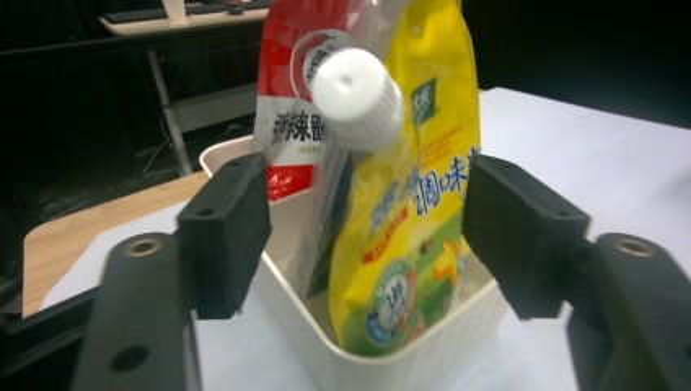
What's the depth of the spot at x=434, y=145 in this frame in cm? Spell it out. seventeen centimetres
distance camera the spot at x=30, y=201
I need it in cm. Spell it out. one hundred forty-seven centimetres
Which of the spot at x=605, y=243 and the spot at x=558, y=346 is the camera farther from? the spot at x=558, y=346
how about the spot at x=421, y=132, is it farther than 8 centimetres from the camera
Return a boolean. true
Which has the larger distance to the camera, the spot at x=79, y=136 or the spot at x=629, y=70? the spot at x=79, y=136
